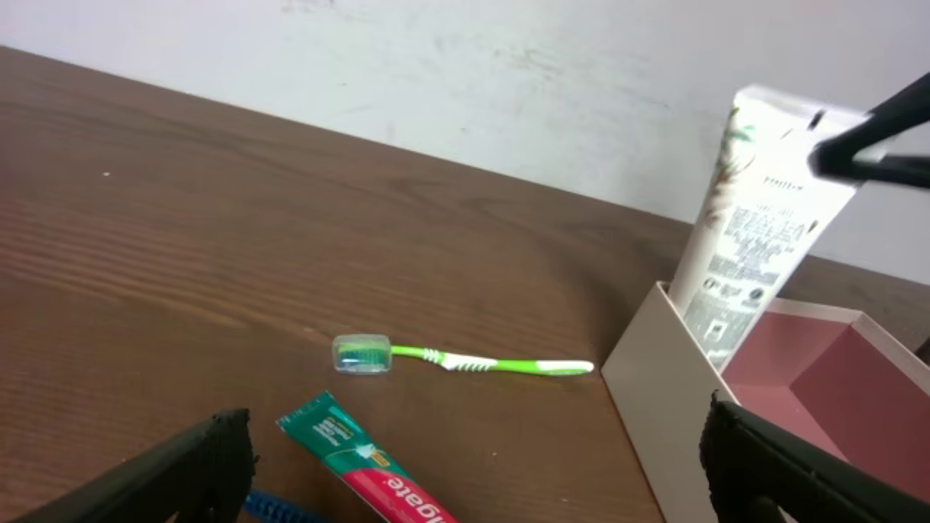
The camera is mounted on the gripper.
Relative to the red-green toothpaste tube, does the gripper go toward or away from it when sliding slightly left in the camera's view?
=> toward
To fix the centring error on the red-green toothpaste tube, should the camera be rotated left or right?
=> left
